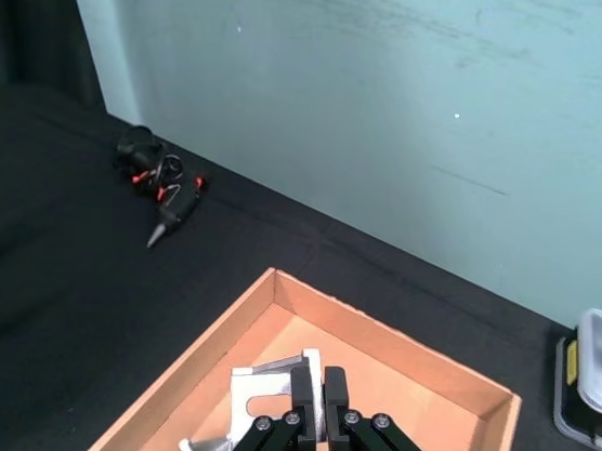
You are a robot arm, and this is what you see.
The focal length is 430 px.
[request] does pixel (133, 307) sit closer to the lens than pixel (13, 89) does
Answer in JSON.
[reply] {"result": true}
[request] Checking: how far is pixel (153, 114) from my camera right now in cm? Answer in JSON.
[reply] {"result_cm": 101.7}
[request] i need the depth for pixel (586, 203)
I need it in cm. Answer in JSON.
[reply] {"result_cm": 57.9}
[request] What's the z-distance of pixel (274, 216) from the camera in cm? Answer in JSON.
[reply] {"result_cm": 46.3}
[request] Compute the norm of the vector from pixel (274, 216) to pixel (539, 37). I need it in cm. Answer in JSON.
[reply] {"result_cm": 38.1}
[request] Distance, pixel (205, 430) to pixel (586, 203) in cm? Answer in JSON.
[reply] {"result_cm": 56.1}
[request] distance from pixel (133, 307) to pixel (13, 89) in cm? Answer in JSON.
[reply] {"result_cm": 49.5}
[request] What distance separates pixel (539, 37) from the camera in cm? Answer in JSON.
[reply] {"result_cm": 51.5}
